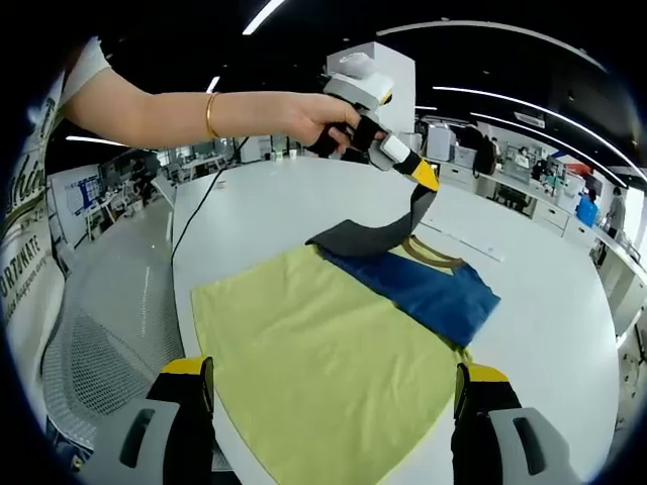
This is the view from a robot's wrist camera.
[INFO] distance camera to pixel 343,225: 494 millimeters.
[INFO] farther from camera (pixel 388,197 vs the white table near 253,217): Pixel 388,197.
[INFO] measured depth of pixel 498,352: 199 millimeters.
[INFO] distance between the white table near 253,217 and the garment near 334,344: 454 millimeters.
[INFO] depth diff pixel 294,177 - pixel 186,254: 586 millimeters.
